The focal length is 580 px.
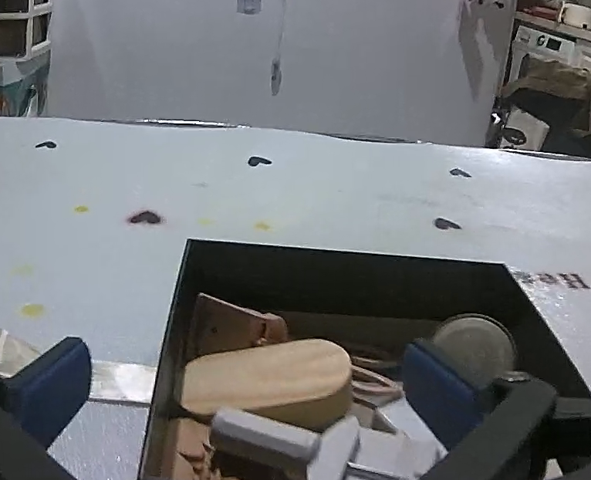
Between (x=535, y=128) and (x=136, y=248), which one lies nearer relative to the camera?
(x=136, y=248)

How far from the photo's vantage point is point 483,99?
4.666 feet

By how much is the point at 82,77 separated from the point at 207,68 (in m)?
0.304

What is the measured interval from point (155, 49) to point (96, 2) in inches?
7.22

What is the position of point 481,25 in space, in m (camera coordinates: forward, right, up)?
(1.329, 0.478, 0.532)

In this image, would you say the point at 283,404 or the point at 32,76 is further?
the point at 32,76

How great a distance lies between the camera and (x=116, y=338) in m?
0.343

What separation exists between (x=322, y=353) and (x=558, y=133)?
131.9cm

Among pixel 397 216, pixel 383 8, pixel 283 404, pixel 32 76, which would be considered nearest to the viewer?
pixel 283 404

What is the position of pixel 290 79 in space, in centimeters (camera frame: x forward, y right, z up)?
(134.8, -0.9, 38.3)

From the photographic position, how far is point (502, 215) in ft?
1.980

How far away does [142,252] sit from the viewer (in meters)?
0.441

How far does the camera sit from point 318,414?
262 mm

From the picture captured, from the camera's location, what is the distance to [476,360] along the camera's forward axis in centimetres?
31.7

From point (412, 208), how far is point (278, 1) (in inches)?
34.30

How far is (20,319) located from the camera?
340 millimetres

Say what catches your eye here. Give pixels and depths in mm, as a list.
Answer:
- round metal tin [477, 345]: 317 mm
- light heart-print table [95, 206]: 501 mm
- small silvery packet [6, 353]: 291 mm
- wooden block [272, 380]: 270 mm
- white plug [326, 445]: 231 mm
- black open box [176, 306]: 263 mm

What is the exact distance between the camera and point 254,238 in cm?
48.8
